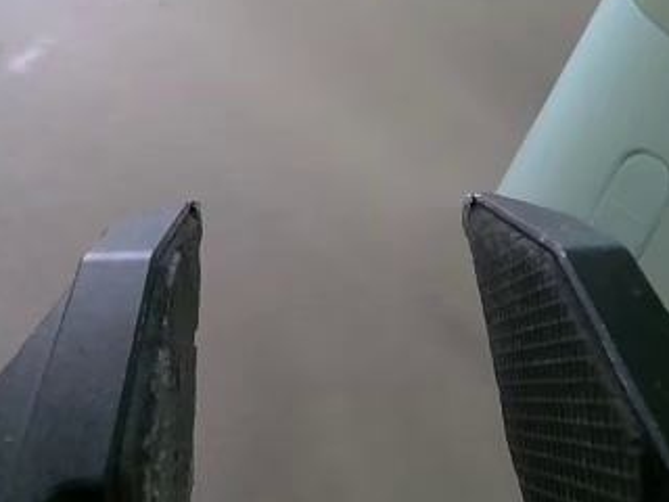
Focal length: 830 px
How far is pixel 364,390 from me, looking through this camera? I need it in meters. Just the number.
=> 0.147
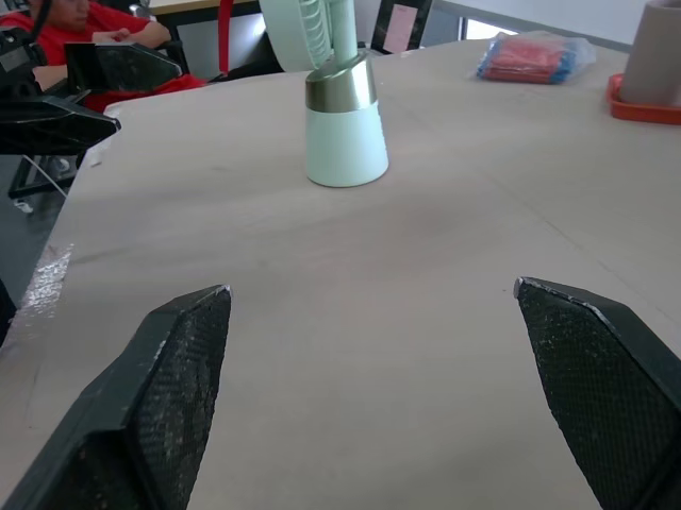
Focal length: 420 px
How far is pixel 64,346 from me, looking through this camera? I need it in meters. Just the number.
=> 0.254
